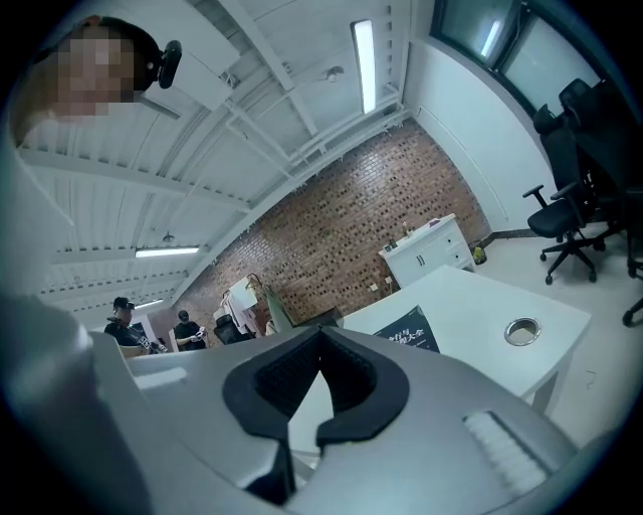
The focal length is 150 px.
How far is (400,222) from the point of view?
2022mm

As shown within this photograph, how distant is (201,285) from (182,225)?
1893mm

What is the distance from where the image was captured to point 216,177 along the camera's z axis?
1803 millimetres

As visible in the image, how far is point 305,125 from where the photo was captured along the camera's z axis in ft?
5.25

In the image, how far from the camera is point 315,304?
2448 mm

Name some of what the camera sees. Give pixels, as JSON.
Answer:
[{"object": "book", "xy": [408, 329]}, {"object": "table", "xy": [472, 301]}]

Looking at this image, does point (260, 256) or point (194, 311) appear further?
point (194, 311)

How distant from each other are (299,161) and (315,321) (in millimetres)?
2216

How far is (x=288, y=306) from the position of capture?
2.59 m

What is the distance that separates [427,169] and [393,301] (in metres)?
2.33

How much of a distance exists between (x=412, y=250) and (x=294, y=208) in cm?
188.1

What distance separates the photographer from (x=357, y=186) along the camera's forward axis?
2.17 metres

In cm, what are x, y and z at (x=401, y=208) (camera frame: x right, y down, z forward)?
(115.3, -64.6, 200.8)

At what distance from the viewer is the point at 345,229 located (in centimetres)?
225.5

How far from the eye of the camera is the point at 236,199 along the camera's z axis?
8.035 feet

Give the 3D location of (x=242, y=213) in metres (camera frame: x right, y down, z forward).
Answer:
(-1.599, -0.798, 2.812)

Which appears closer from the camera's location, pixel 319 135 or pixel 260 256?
pixel 319 135
